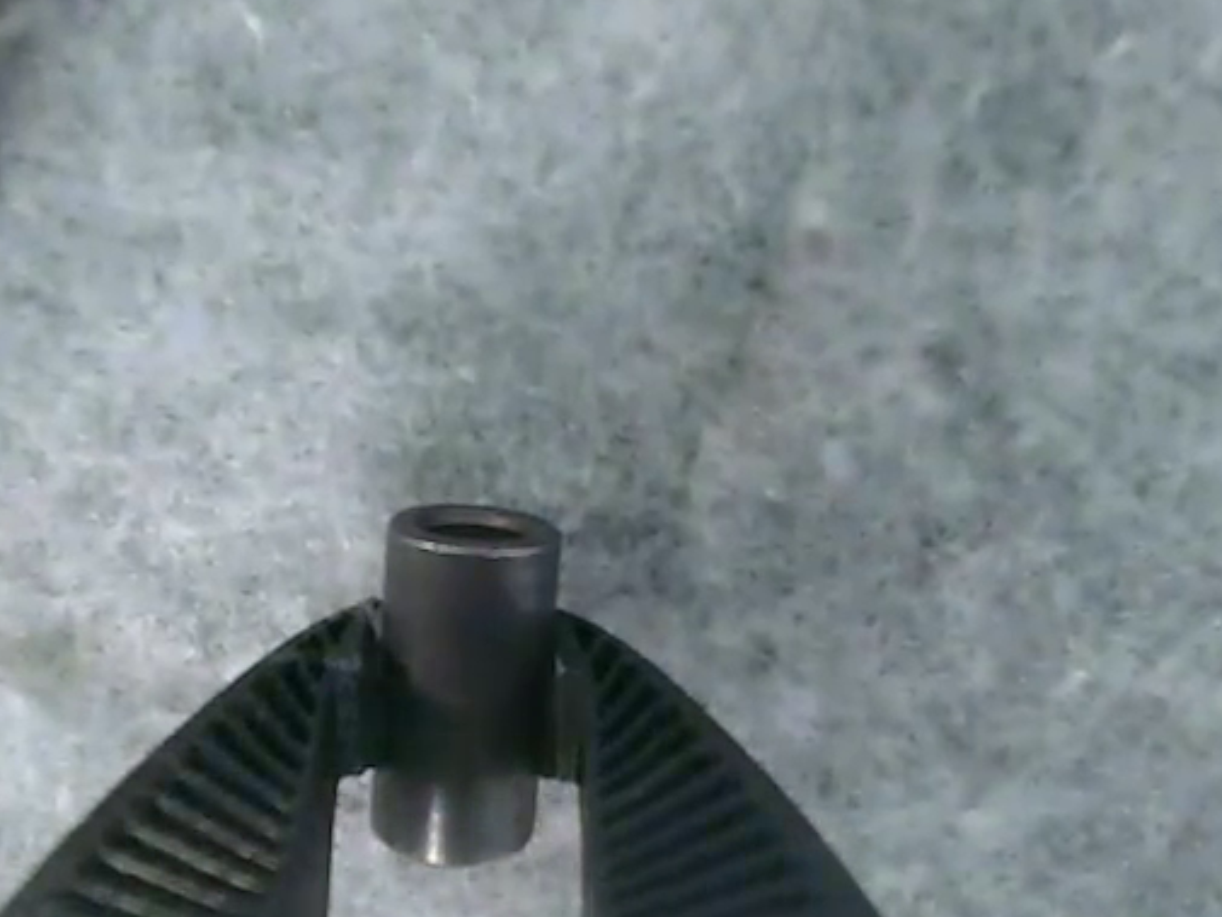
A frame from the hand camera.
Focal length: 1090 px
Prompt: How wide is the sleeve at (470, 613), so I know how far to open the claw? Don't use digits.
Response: Eighteen millimetres

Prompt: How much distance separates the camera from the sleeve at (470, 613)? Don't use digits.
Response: One hundred eleven millimetres

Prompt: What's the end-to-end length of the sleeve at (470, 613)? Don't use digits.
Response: Thirty-eight millimetres

